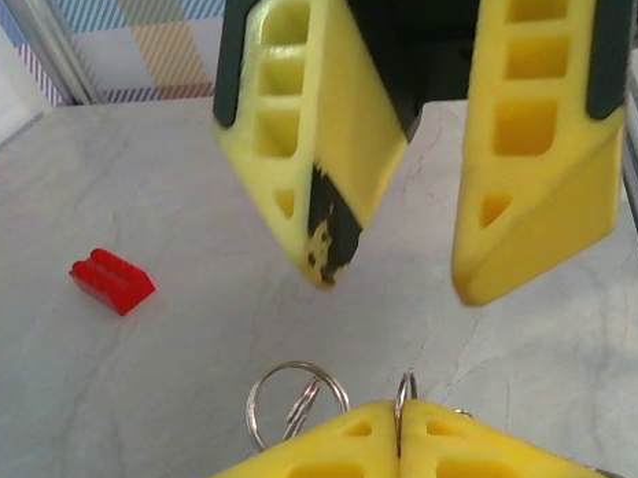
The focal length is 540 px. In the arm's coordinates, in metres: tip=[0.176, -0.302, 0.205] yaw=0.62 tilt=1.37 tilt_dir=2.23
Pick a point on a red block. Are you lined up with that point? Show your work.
Red block: at (106, 276)
Where the gripper would land if lowered vertically: below the image
Offset right in the image: about -0.246 m
Offset up in the image: about 0.247 m
Image right, in the arm's axes = (cos(yaw), sin(yaw)) = (cos(0.62), sin(0.62)) = (0.814, 0.581)
Image up, in the arm's axes = (-sin(yaw), cos(yaw)) = (-0.581, 0.814)
Move = offset right * image right + offset up * image up = -0.246 * (0.814, 0.581) + 0.247 * (-0.581, 0.814) = (-0.344, 0.058) m
Goal = tip + move = (0.176, -0.302) + (-0.344, 0.058) = (-0.168, -0.244) m
Distance to move = sqrt((-0.344)^2 + 0.058^2) = 0.349 m
Lined up (within 0.02 m)? 0.349 >= 0.02, so no
